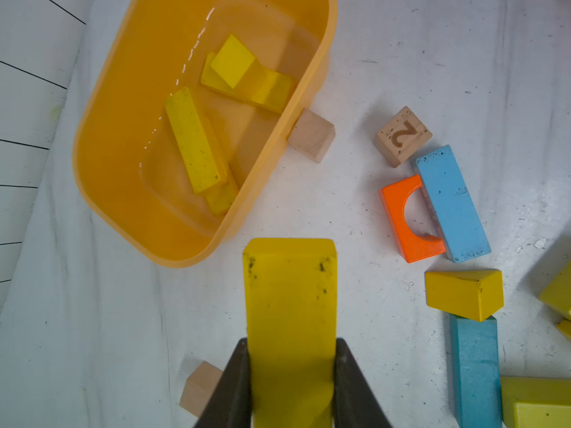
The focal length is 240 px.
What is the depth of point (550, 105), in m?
0.190
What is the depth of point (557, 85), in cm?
18.8
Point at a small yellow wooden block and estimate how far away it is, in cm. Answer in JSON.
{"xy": [466, 294], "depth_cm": 18.9}
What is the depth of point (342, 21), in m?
0.221
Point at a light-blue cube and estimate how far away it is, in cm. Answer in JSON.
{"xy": [456, 218], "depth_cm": 19.4}
